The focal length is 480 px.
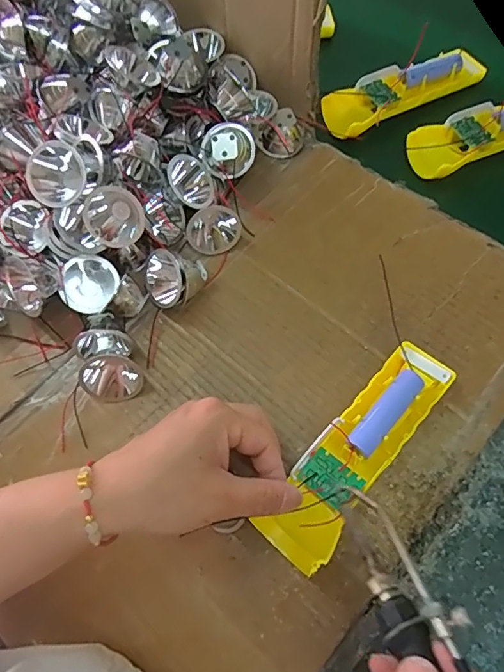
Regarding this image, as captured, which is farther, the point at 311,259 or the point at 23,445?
the point at 311,259

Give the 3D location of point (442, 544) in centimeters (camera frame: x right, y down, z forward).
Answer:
(11.8, 13.0, 29.7)

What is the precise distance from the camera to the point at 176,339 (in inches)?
14.60

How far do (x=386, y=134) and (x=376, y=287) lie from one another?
163 mm

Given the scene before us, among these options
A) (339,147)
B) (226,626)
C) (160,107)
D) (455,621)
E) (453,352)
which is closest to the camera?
(455,621)

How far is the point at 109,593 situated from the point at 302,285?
25.0 centimetres

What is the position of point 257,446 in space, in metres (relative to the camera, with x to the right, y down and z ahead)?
(0.003, 0.064, 0.280)

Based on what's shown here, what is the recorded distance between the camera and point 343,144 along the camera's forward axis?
428 mm

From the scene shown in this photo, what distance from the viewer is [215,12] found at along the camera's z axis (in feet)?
1.32

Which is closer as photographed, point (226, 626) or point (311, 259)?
point (226, 626)

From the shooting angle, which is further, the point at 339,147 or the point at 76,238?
the point at 339,147

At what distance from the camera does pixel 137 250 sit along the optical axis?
1.274ft

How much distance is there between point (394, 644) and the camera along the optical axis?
0.709 feet

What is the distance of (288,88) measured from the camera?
403mm

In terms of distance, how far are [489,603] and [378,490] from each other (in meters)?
0.09

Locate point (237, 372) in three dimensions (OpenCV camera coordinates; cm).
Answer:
(-1.1, 2.7, 35.4)

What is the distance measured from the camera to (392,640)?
21.7cm

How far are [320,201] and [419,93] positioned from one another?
0.14m

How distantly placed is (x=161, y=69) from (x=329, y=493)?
332 mm

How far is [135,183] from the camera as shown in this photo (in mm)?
372

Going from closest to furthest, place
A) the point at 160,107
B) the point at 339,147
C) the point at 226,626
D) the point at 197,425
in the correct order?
the point at 197,425 < the point at 226,626 < the point at 160,107 < the point at 339,147

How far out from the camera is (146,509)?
23.9cm

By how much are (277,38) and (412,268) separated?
8.27 inches
